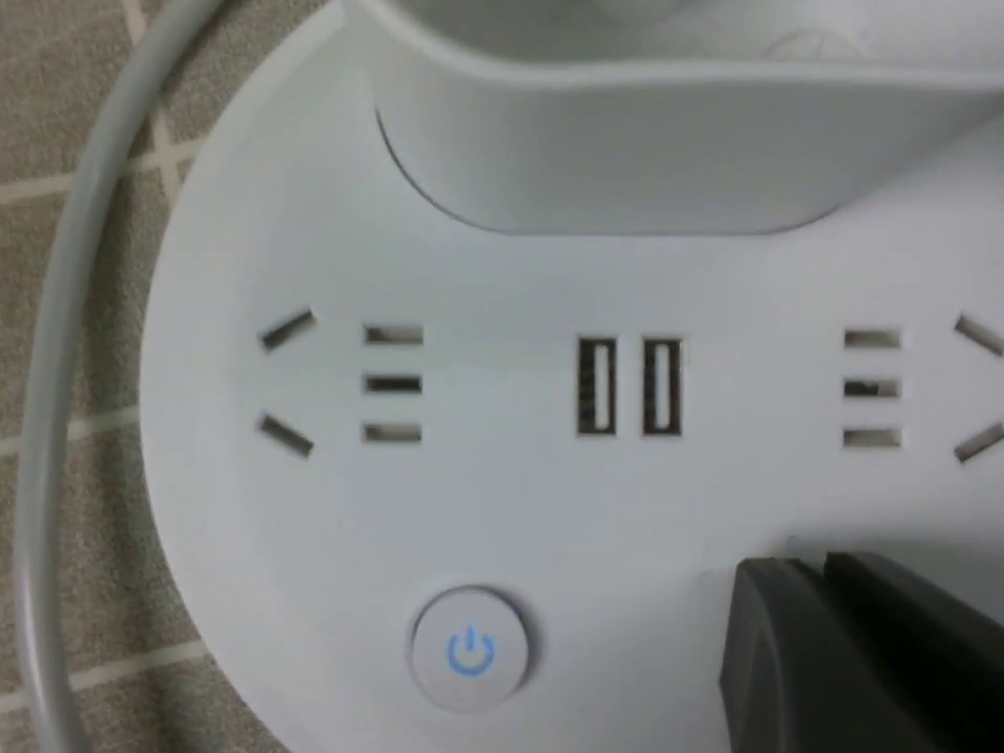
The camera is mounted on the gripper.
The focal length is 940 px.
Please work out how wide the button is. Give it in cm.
1.5
